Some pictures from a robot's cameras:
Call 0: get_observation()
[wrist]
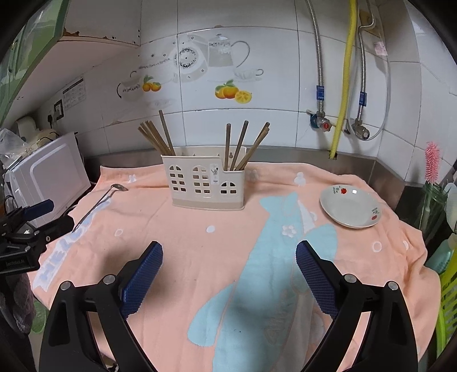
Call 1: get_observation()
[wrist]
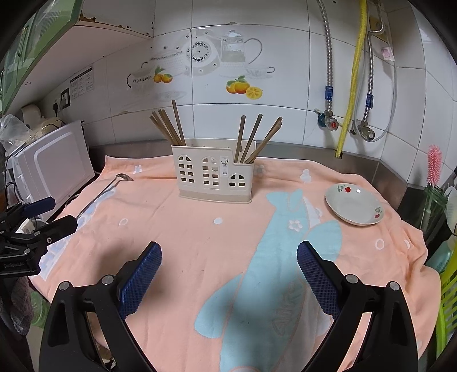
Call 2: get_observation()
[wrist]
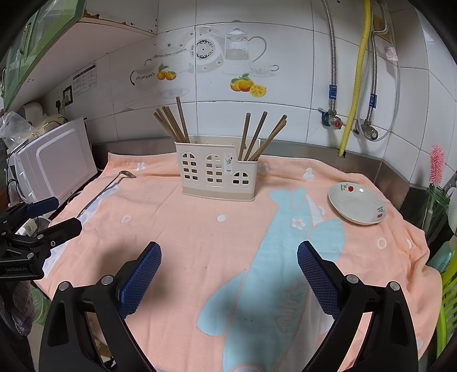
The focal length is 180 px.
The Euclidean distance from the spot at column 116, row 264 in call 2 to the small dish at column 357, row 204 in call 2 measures 60.4 cm.
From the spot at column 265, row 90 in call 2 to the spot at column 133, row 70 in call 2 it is 42.3 cm.
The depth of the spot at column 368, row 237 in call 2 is 30.1 cm.
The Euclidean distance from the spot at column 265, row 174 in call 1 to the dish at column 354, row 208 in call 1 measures 28.5 cm.
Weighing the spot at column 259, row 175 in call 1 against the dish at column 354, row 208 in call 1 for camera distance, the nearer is the dish at column 354, row 208 in call 1.
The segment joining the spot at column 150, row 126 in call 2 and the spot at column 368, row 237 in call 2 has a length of 69.8 cm.
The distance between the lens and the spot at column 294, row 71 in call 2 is 36.6 cm.
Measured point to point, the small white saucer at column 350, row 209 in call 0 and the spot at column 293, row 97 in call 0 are 34.2 cm apart.
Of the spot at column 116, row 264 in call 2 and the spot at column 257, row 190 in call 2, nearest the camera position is the spot at column 116, row 264 in call 2.
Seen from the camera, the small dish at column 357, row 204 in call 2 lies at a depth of 40.0 cm.
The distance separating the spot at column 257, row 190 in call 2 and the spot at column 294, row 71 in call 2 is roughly 35.2 cm.
